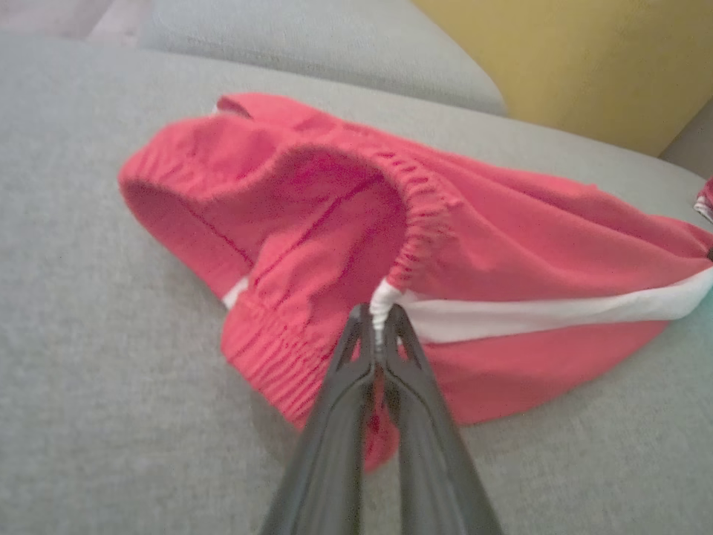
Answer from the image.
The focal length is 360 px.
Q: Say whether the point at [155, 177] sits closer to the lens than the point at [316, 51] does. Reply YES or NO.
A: YES
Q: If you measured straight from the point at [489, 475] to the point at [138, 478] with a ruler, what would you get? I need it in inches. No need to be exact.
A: 4 inches
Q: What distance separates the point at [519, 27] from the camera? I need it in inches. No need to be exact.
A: 25 inches
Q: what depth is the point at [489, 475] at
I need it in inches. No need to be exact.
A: 5 inches
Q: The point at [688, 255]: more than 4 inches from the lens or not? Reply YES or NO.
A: YES
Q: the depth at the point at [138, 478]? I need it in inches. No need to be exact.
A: 4 inches
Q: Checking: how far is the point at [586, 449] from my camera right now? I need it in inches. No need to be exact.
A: 5 inches
